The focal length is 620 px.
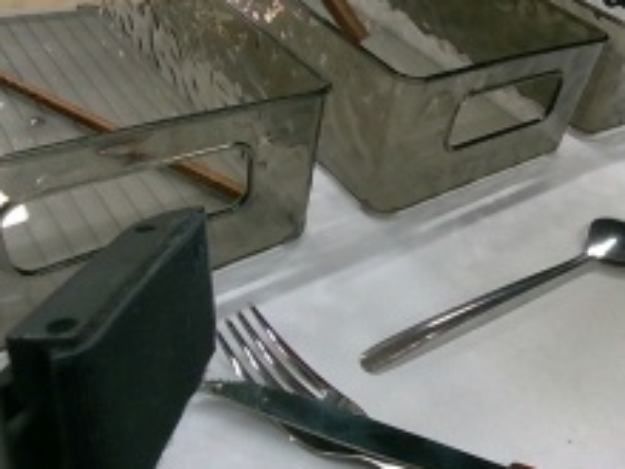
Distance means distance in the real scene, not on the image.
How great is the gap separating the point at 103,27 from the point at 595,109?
12.50 inches

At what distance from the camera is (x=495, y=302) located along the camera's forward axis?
0.858 ft

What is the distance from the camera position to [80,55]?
0.375m

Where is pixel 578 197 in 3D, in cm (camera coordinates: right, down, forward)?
(14.9, -2.0, 33.0)

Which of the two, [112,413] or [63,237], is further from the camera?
[63,237]

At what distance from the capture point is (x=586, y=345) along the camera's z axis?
0.250 metres

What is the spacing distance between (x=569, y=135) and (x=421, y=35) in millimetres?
135

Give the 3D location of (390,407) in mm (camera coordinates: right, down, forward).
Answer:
(28, 61, 220)

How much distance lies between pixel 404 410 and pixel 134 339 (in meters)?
0.163

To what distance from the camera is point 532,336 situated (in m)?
0.251

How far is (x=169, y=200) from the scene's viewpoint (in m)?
0.289

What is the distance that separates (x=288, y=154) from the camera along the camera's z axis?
240mm

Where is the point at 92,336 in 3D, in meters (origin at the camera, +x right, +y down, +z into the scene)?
(-0.022, 0.010, 0.066)

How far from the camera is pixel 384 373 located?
0.758 ft

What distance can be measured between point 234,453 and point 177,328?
0.130 meters

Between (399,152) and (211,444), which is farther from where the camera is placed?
(399,152)

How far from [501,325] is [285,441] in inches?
4.05

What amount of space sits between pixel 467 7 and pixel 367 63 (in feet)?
0.584

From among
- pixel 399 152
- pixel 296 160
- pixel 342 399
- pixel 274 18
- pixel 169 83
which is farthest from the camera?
pixel 169 83

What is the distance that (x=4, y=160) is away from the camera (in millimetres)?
179

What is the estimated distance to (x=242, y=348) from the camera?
232 millimetres

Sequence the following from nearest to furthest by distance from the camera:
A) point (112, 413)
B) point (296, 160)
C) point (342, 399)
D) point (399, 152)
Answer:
point (112, 413) → point (342, 399) → point (296, 160) → point (399, 152)

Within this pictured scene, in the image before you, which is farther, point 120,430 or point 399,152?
point 399,152
